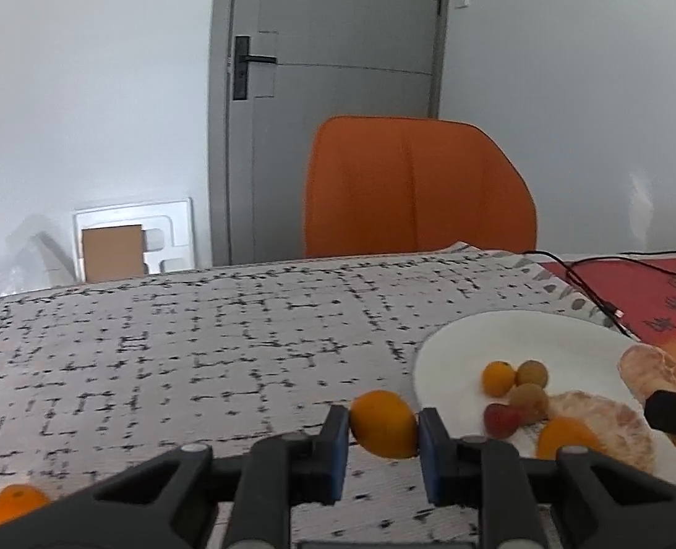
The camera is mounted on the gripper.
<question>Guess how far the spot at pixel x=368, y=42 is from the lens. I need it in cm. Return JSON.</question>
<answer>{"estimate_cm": 159.5}</answer>
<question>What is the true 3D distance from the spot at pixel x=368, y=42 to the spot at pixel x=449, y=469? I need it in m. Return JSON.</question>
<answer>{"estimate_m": 1.766}</answer>
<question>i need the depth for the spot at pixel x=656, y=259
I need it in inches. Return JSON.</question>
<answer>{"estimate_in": 25.4}</answer>
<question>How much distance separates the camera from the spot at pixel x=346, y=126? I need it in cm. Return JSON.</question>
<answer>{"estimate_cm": 78.5}</answer>
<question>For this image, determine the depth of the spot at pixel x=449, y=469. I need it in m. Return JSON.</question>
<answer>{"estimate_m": 0.094}</answer>
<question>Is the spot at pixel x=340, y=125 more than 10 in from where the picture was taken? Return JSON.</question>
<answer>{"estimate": true}</answer>
